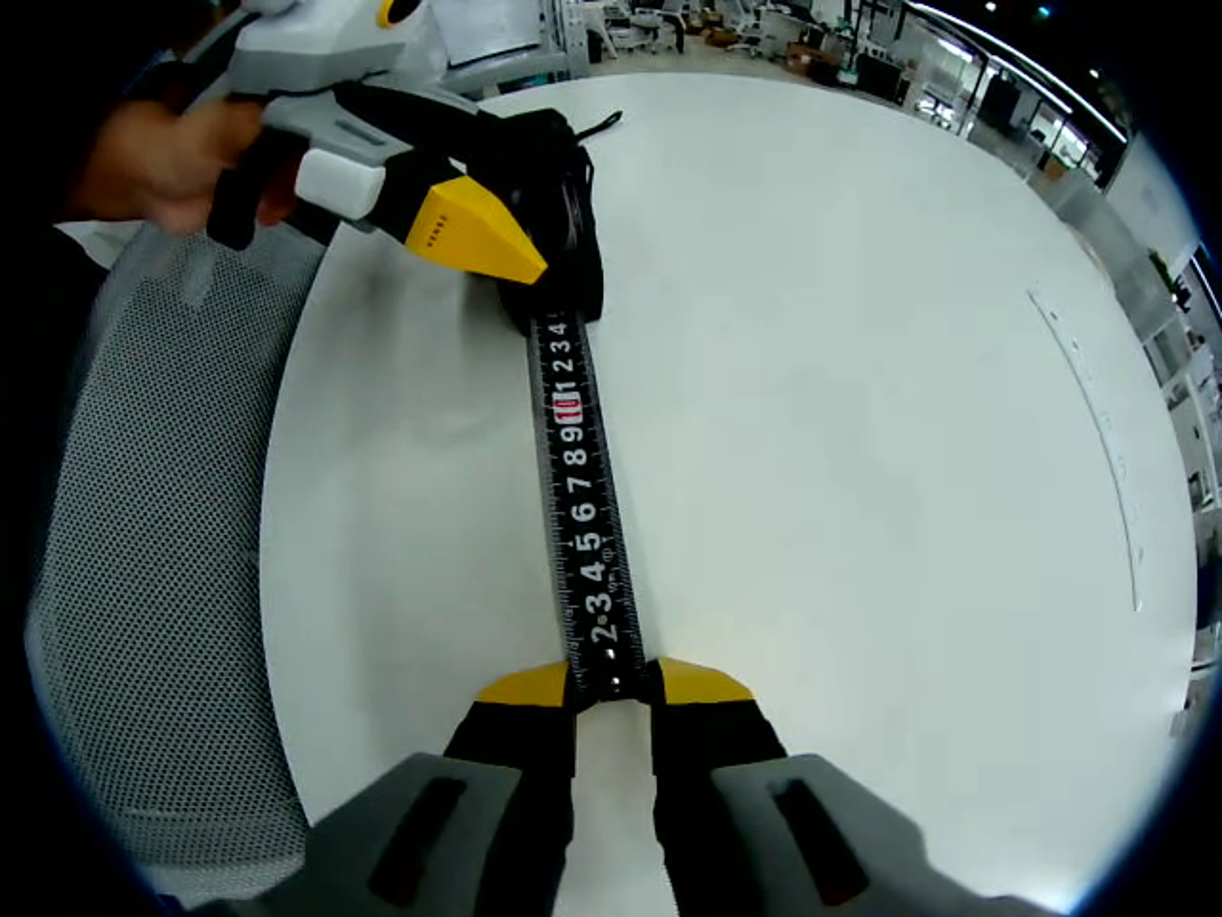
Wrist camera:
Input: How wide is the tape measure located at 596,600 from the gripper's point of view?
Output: About 2.2 centimeters.
